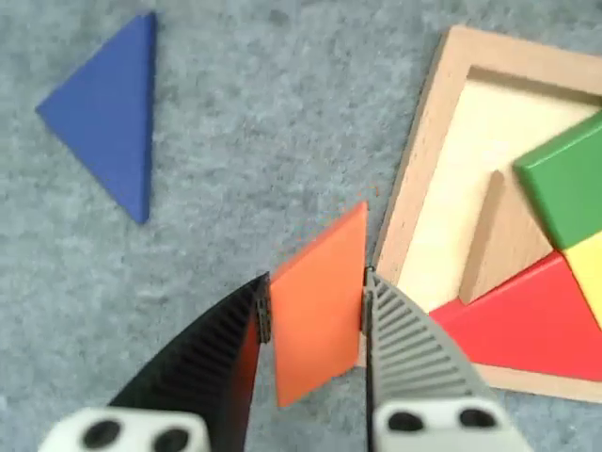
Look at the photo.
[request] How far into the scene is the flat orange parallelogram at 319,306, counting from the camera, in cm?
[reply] The flat orange parallelogram at 319,306 sits about 13.7 cm away.
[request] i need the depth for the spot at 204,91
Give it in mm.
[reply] Looks like 138 mm.
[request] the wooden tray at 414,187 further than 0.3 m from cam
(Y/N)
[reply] N
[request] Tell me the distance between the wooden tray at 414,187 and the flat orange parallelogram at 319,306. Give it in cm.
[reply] Roughly 5.0 cm in a straight line.
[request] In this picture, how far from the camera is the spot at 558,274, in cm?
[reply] Somewhere near 15.1 cm.
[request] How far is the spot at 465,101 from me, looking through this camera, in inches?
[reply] 5.3 in from the camera.
